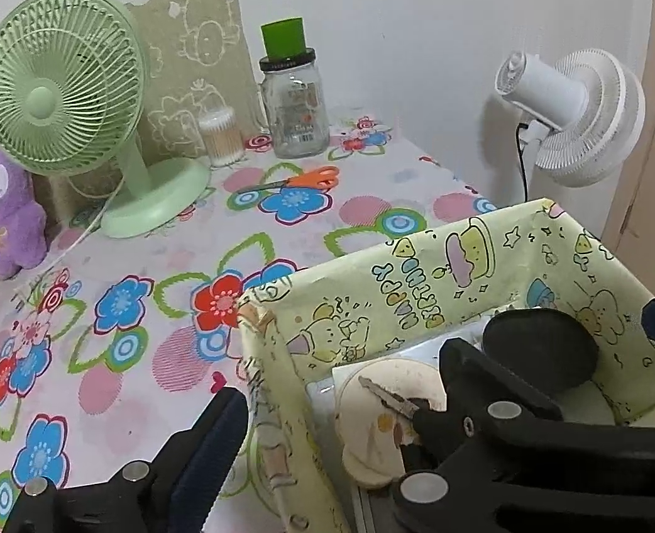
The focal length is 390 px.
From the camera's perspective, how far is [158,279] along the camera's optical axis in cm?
37.7

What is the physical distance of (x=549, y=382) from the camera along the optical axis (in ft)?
0.554

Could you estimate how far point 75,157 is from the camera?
1.137 ft

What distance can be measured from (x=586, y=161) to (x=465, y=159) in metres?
0.293

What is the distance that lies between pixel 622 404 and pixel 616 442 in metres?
0.174

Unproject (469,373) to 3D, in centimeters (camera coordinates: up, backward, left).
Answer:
(-2.8, -9.3, -3.7)

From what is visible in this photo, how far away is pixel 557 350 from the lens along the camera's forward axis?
182mm

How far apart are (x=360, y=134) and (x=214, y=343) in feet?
1.243

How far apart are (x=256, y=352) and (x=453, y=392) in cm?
10.0

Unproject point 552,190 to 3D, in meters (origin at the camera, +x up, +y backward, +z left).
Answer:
(0.232, -0.983, -0.652)

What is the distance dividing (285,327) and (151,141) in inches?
19.46

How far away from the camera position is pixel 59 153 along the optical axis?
332 mm

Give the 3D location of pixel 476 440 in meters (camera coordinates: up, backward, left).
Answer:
(-0.034, -0.066, -0.028)

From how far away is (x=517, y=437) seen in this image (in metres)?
0.058

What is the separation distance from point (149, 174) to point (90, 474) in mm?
415

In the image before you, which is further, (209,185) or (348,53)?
(348,53)

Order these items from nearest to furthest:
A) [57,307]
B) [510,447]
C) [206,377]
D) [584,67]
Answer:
[510,447], [206,377], [57,307], [584,67]

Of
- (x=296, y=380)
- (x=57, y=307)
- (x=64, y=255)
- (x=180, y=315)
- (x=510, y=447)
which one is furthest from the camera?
(x=64, y=255)

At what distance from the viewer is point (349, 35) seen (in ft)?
1.822

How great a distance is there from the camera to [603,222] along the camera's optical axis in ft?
3.840

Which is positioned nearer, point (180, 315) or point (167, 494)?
point (167, 494)

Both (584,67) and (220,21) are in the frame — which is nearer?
(220,21)

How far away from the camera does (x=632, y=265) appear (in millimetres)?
1031
